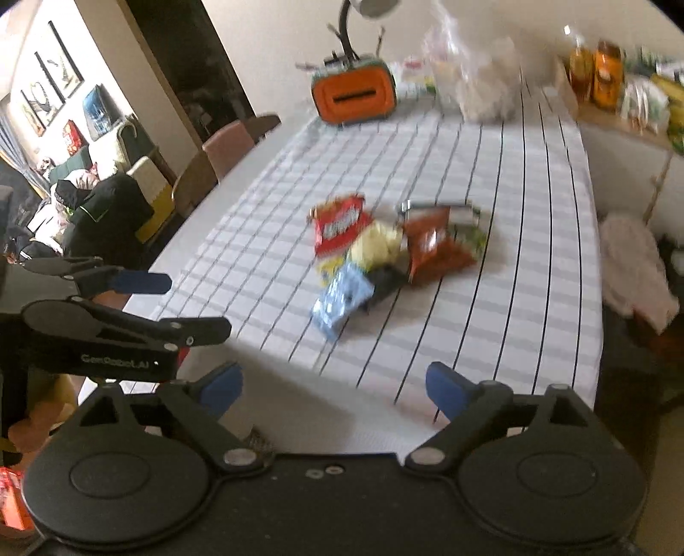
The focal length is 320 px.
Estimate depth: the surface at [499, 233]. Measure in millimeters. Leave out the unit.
408
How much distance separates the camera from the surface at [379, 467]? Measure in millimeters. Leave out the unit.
55
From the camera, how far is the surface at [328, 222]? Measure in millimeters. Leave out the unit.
468
